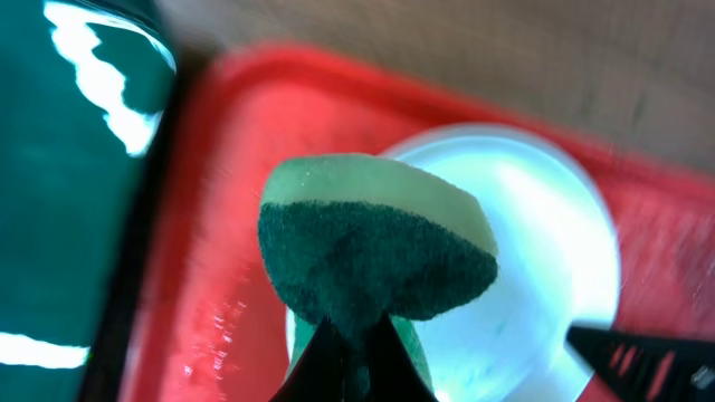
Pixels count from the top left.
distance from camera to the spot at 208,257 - 17.6 cm
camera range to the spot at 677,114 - 23.0 cm
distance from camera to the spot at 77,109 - 15.5 cm
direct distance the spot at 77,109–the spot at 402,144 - 14.9 cm
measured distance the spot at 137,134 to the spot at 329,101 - 8.8 cm
